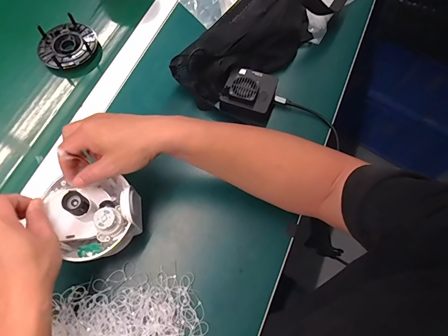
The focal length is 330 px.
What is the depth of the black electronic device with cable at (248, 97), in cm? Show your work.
Opposite edges: (222, 90), (274, 104)
True size ≈ 8.6 cm
Apparent size = √((274 − 222)² + (104 − 90)²) = 54 px
Depth = focal length × true size ÷ apparent size = 330 × 8.6 ÷ 54 = 52.6 cm
